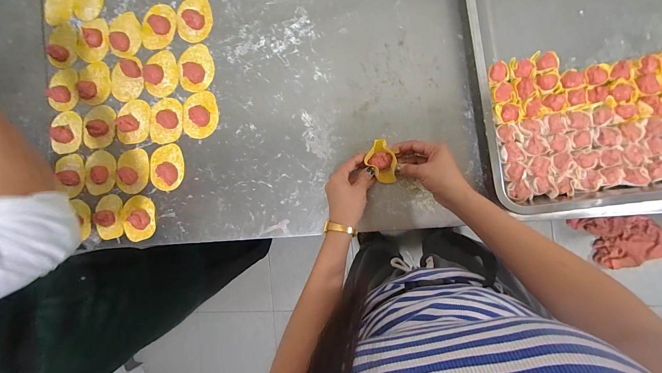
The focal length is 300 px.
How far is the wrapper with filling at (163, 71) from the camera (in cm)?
57.8
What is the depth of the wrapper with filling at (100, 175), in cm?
60.4
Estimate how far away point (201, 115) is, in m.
0.548
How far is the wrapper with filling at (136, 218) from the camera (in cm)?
58.2
